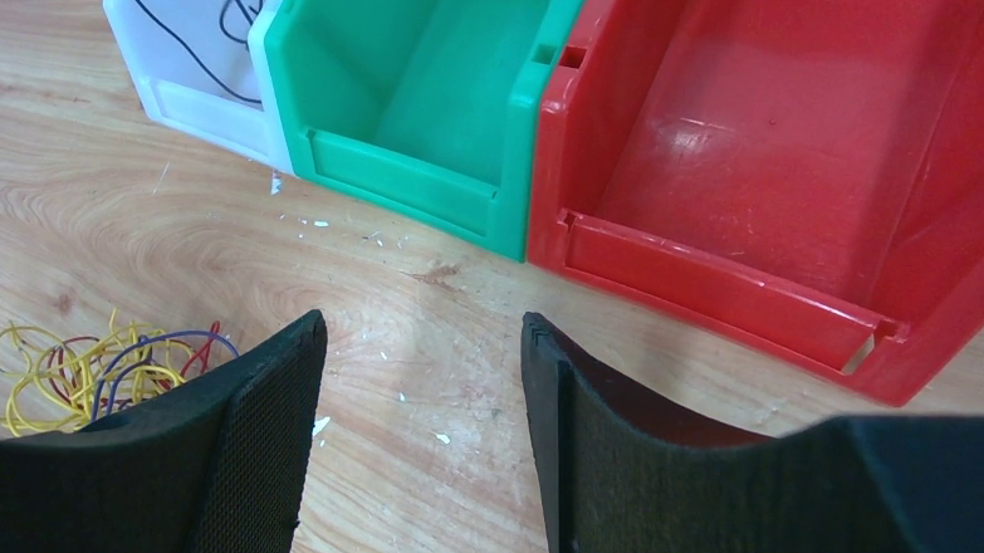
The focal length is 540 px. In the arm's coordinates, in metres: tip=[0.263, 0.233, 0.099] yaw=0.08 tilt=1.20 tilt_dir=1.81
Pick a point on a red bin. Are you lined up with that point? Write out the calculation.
Red bin: at (773, 122)
Spot straight below the gripper: (510, 362)
Offset right in the image ≈ 0.109 m
Offset up in the image ≈ 0.087 m
Image right, in the arm's axes = (cos(yaw), sin(yaw)) = (cos(0.08), sin(0.08)) = (0.997, 0.080)
Image up, in the arm's axes = (-sin(yaw), cos(yaw)) = (-0.080, 0.997)
Move = offset right * image right + offset up * image up = 0.109 * (0.997, 0.080) + 0.087 * (-0.080, 0.997) = (0.102, 0.095) m
Goal = tip + move = (0.263, 0.233) + (0.102, 0.095) = (0.365, 0.328) m
Length of the move = sqrt(0.102^2 + 0.095^2) = 0.139 m
Lined up (within 0.02 m)? 0.139 >= 0.02, so no
